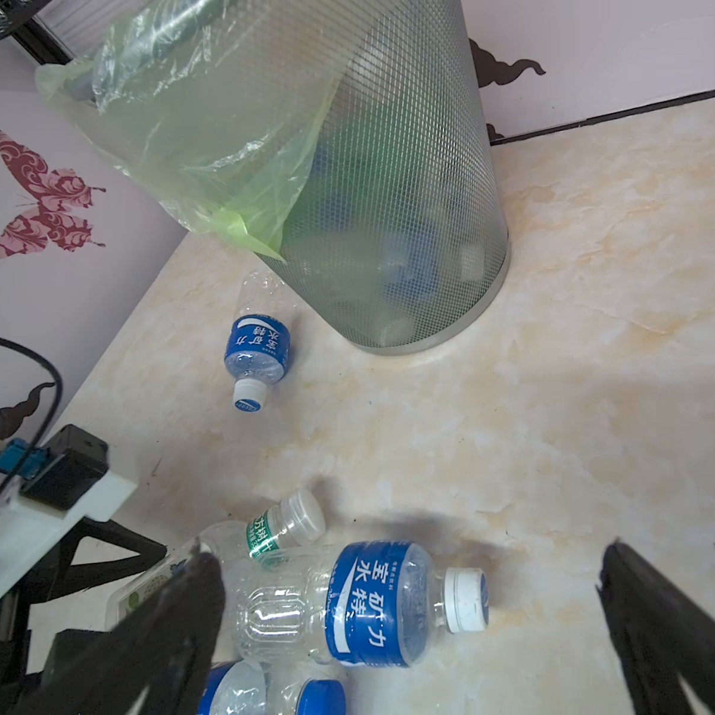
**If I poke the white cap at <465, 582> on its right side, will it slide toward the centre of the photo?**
Yes

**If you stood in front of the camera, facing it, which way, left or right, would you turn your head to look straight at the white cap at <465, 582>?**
Left

